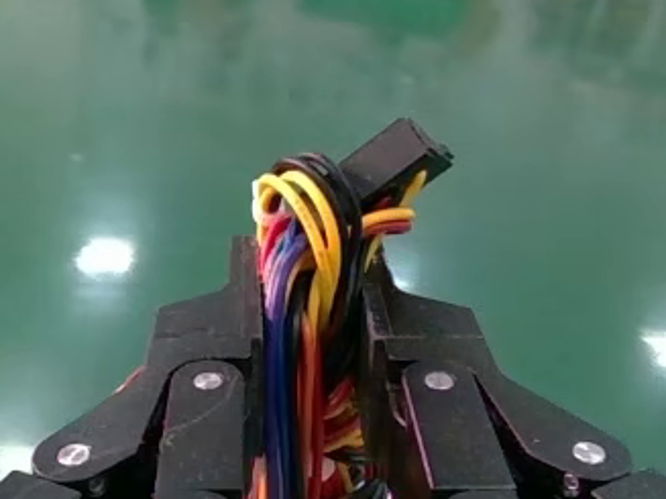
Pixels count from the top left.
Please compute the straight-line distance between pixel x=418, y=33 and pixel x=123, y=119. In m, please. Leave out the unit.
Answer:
1.86
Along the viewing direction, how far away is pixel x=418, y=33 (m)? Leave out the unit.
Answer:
4.35
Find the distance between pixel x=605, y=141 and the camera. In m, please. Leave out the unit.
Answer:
3.63
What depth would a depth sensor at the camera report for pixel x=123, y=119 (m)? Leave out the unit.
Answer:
2.99
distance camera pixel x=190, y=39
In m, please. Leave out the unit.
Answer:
3.73
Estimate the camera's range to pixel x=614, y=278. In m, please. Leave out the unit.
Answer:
2.75
